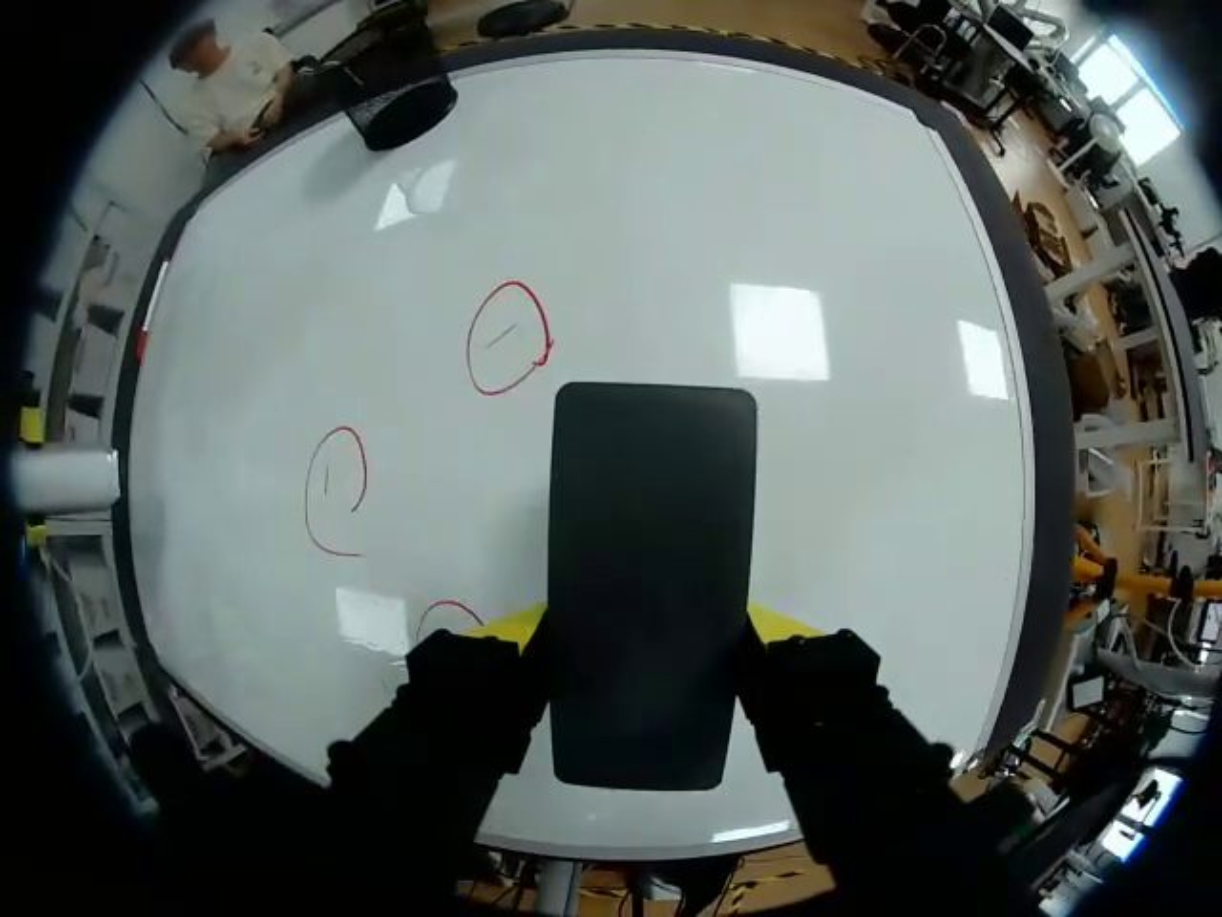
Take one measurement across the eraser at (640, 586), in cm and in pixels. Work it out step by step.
Physical span ≈ 4.9 cm
Opposite edges: (549, 582), (748, 592)
Apparent span = √((748 − 549)² + (592 − 582)²) = 199 px
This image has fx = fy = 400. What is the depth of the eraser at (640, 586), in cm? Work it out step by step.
Depth = focal length × physical span / apparent span = 400 × 4.9 / 199 = 9.8 cm
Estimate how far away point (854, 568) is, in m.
0.175
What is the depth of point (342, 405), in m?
0.178
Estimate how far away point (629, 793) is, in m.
0.167
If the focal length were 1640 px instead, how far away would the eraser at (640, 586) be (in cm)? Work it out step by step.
Depth = focal length × physical span / apparent span = 1640 × 4.9 / 199 = 40.4 cm
